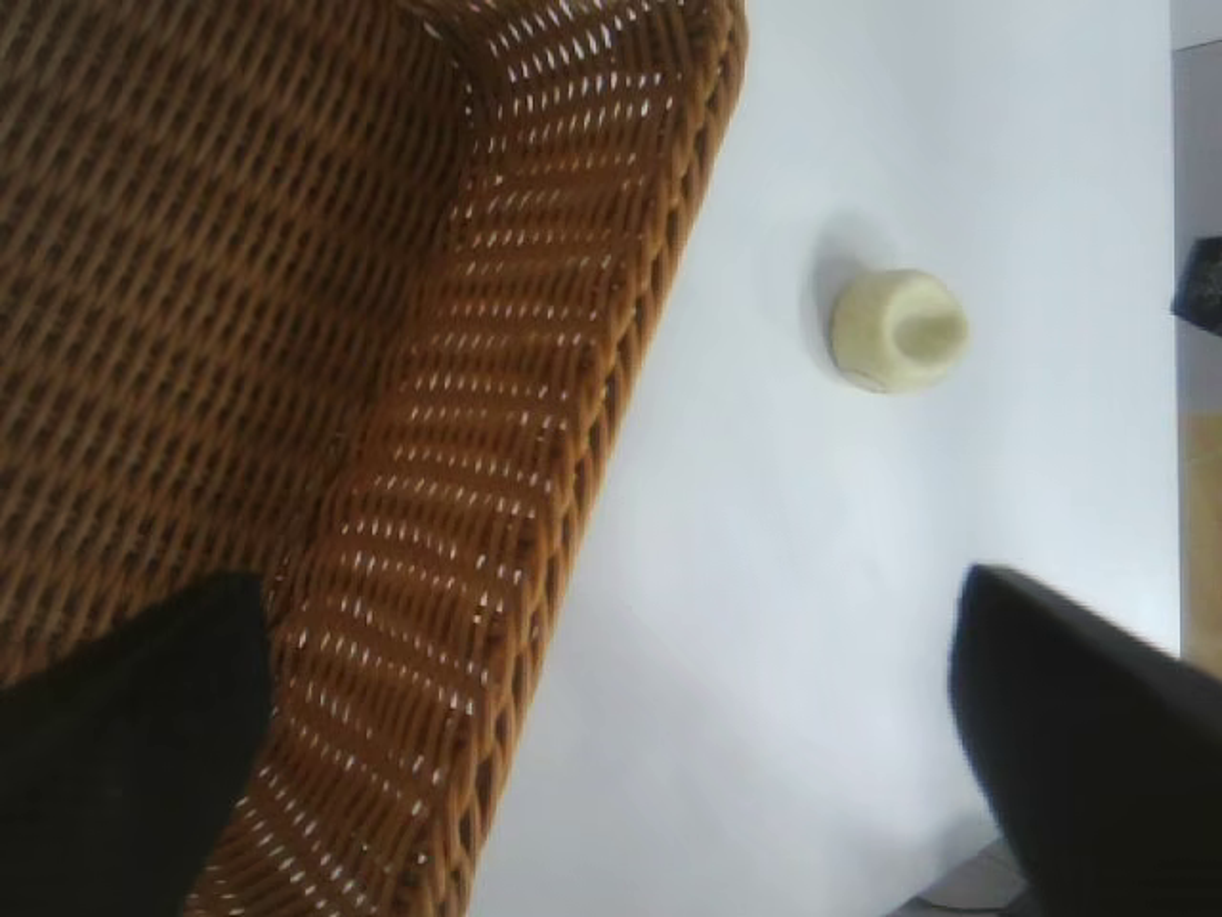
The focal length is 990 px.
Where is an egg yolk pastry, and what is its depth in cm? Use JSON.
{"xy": [898, 327], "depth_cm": 41.7}
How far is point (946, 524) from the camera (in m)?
0.502
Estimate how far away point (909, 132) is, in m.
0.466
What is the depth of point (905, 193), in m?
0.467
